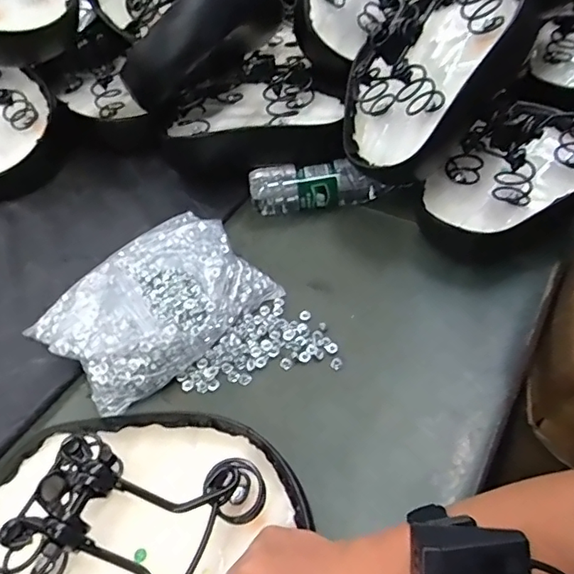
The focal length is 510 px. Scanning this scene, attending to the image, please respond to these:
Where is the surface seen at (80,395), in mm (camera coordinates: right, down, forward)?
(-223, 117, 554)

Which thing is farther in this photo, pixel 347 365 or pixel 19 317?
pixel 19 317

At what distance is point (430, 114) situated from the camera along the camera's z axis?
609 mm

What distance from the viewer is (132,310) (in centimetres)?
54.8

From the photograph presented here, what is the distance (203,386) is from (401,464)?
220mm

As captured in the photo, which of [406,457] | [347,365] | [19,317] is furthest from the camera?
[19,317]

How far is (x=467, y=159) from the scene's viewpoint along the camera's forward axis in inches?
25.18

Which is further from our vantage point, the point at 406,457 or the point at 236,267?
the point at 236,267

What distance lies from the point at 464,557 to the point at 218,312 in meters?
0.352

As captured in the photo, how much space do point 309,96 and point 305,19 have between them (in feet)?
0.347

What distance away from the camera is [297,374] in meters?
0.558

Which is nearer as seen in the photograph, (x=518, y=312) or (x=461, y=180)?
(x=518, y=312)

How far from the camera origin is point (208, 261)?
59.8cm

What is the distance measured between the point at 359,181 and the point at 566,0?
18.59 inches

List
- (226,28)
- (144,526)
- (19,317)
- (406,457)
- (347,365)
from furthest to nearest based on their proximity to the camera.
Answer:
(226,28) → (19,317) → (347,365) → (406,457) → (144,526)

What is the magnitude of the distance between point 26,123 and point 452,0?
61.0 centimetres

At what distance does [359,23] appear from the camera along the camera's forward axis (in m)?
0.752

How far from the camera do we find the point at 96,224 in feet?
2.341

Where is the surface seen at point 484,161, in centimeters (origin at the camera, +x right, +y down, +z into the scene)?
(24.1, -15.3, 62.5)

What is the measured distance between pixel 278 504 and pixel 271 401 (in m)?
0.132

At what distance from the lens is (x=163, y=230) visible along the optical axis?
66.0cm

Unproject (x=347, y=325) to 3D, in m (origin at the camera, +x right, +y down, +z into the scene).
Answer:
(0.070, 0.044, 0.587)

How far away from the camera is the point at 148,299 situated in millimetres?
581
